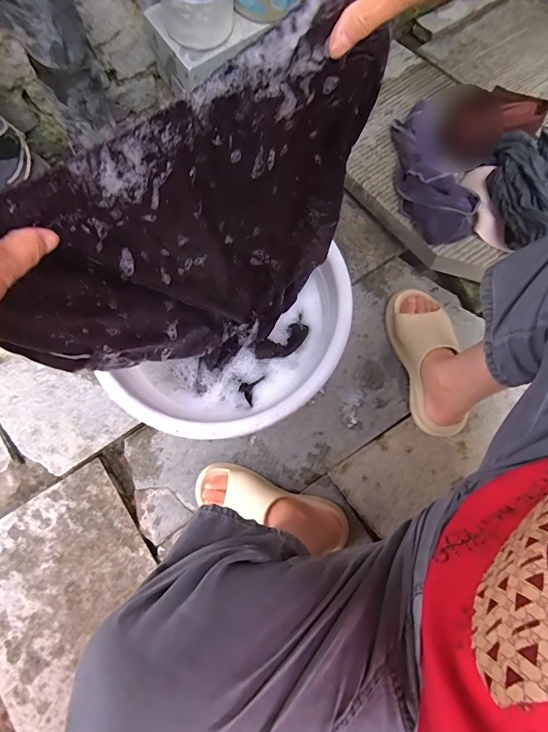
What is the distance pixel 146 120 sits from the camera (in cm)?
23.9

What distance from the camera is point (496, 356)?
48.3 centimetres

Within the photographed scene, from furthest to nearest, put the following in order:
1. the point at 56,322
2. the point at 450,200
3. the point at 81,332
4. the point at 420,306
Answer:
the point at 420,306
the point at 450,200
the point at 81,332
the point at 56,322

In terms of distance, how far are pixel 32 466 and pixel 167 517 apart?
0.259 metres

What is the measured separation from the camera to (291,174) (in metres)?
0.428

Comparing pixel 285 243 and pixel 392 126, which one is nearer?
pixel 285 243

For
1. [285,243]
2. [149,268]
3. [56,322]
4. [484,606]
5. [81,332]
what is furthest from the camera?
[285,243]

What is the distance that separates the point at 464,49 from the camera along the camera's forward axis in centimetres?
80.4

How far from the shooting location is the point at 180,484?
0.685 metres

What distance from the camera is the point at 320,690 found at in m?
0.275

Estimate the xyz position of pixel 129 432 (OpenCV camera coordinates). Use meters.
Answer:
(-0.250, 0.114, 0.697)

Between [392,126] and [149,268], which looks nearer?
[149,268]

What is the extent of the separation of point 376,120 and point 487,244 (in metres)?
0.329

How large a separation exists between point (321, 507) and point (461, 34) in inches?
38.01

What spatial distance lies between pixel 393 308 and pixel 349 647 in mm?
514

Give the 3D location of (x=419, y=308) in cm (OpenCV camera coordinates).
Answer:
(24.8, -10.0, 69.1)

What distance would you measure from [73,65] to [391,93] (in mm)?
587

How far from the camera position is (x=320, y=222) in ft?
1.590

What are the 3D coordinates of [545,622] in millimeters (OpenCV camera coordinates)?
(118, 111, 180)

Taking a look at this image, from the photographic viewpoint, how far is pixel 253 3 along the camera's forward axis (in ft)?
1.656

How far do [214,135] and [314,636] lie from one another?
0.368m

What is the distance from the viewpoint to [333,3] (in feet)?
0.870
